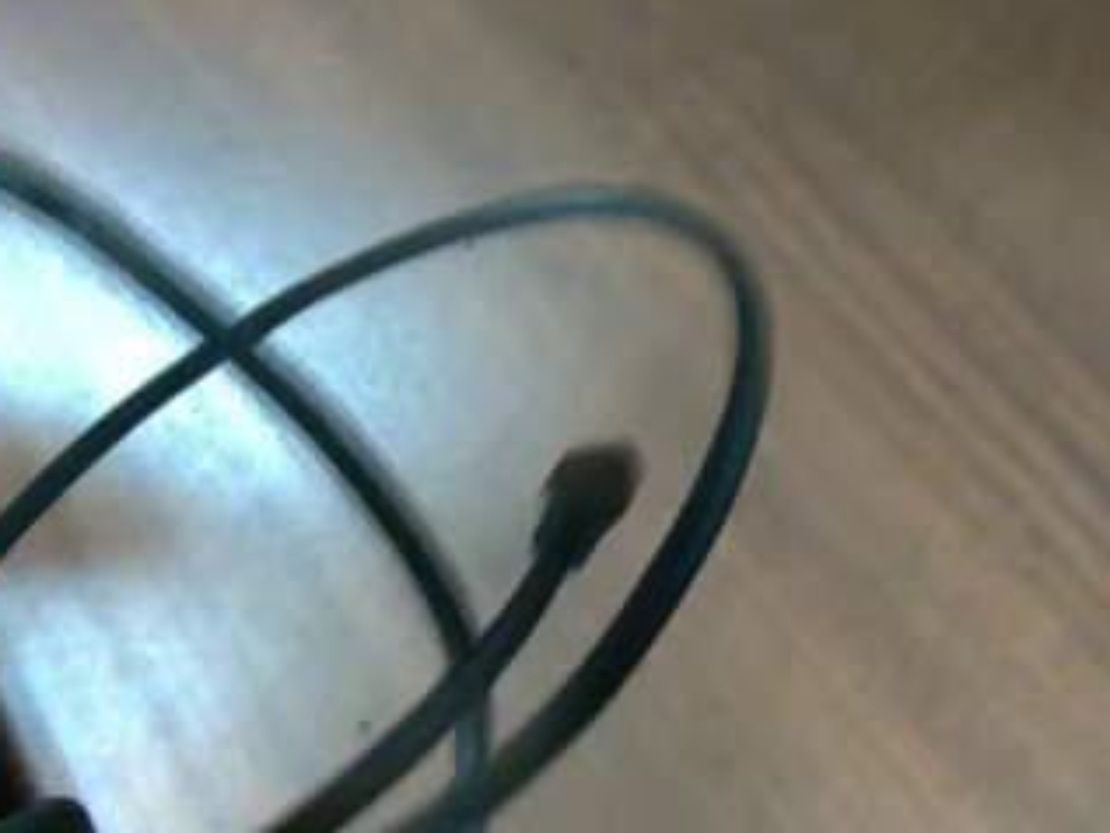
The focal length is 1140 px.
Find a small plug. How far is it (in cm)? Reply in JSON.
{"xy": [597, 470], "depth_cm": 34.3}
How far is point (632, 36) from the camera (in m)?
0.371
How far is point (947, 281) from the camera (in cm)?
31.3
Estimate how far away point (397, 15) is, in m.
0.414
